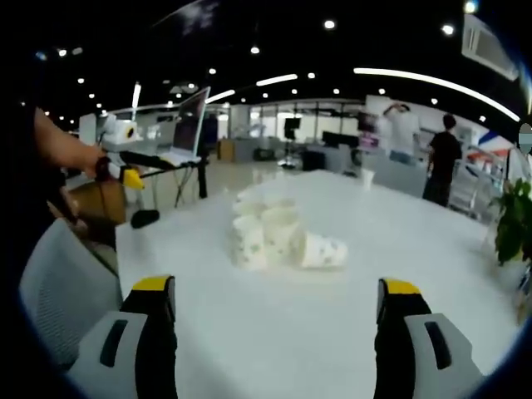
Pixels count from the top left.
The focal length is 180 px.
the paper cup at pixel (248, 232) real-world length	0.10 m
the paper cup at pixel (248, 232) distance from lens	0.29 m
